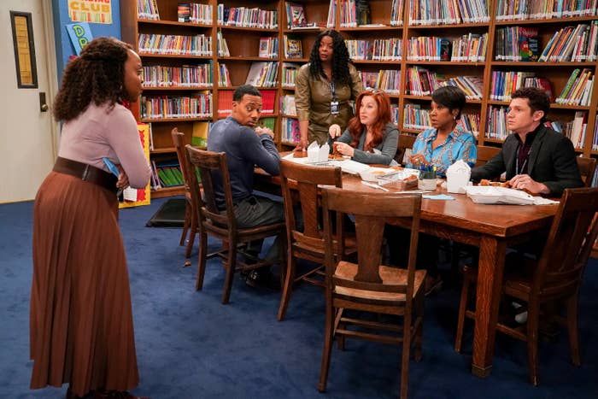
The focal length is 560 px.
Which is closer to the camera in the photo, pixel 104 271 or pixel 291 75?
pixel 104 271

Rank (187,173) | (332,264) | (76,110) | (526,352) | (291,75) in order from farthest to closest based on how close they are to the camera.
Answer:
(291,75)
(187,173)
(526,352)
(332,264)
(76,110)

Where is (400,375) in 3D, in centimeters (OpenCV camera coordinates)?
(46, 80, 255)

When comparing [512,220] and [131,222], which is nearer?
[512,220]

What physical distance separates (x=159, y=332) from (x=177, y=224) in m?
1.90

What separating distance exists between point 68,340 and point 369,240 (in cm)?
119

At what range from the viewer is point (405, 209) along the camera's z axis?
208 cm

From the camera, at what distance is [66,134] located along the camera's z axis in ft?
6.59

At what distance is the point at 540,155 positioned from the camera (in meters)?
3.04

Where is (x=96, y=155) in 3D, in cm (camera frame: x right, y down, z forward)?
(-72, -16, 200)

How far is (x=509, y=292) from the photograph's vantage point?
101 inches

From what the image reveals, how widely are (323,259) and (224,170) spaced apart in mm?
717

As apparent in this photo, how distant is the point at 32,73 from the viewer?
17.4 ft

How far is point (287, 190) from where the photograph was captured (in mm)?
2895

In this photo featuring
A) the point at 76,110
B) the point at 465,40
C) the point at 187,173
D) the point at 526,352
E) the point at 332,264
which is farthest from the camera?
the point at 465,40

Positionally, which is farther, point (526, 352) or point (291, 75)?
point (291, 75)

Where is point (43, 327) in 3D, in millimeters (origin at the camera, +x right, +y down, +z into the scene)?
(-942, 472, 2064)

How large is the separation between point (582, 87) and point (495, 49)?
78 cm

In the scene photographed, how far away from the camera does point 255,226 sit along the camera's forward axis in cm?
328

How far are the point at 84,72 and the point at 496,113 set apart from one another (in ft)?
12.0

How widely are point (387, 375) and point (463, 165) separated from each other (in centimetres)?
114

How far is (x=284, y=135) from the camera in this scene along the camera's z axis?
657 centimetres

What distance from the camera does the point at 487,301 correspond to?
2.46 m
